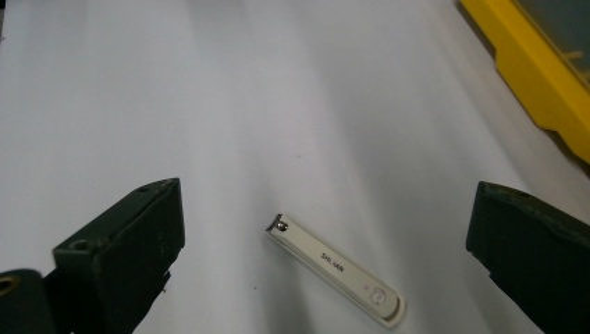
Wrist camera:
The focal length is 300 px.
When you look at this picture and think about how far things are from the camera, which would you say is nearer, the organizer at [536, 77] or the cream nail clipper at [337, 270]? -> The cream nail clipper.
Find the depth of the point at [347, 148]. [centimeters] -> 17 cm.
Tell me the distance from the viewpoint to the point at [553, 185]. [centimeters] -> 16 cm.
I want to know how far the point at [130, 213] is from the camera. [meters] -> 0.07 m.
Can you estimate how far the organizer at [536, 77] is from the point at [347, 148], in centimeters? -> 12 cm.
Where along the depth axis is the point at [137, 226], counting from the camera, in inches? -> 3 in.
